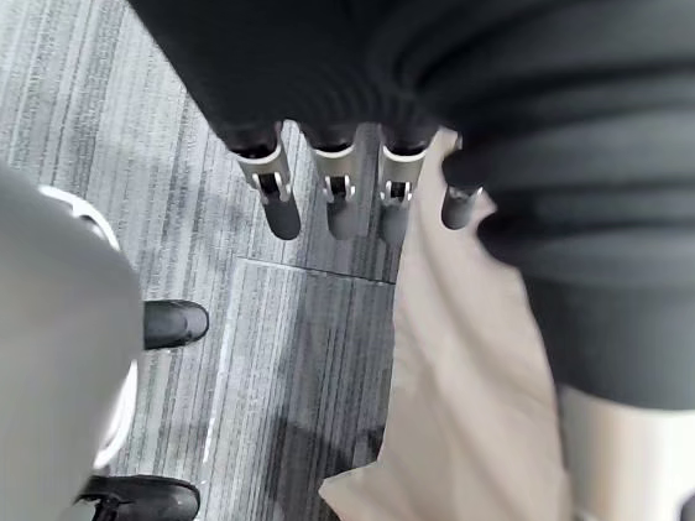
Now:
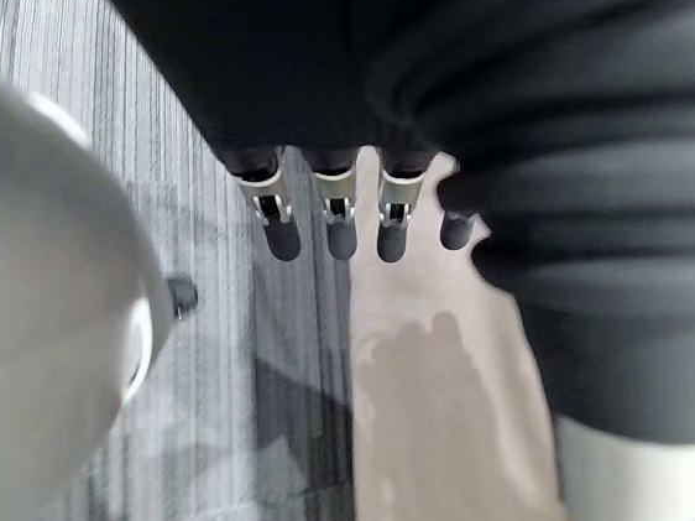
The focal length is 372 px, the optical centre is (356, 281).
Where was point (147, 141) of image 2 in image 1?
hidden
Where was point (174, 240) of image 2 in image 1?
hidden
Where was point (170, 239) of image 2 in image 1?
hidden
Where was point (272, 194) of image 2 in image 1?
on the gripper
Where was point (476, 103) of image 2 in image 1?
on the gripper
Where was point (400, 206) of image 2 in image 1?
on the gripper
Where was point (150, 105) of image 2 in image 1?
hidden
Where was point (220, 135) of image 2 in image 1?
on the gripper
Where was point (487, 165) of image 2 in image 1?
on the gripper
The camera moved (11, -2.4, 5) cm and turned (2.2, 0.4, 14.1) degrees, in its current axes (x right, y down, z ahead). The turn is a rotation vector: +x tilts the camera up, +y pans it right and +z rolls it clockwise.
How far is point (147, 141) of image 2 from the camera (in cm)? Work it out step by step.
Same point in image 1: hidden, so can't triangulate
Depth by eye: about 61.5 cm
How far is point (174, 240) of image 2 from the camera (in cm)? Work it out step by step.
Same point in image 1: hidden, so can't triangulate
Depth by eye: about 59.8 cm
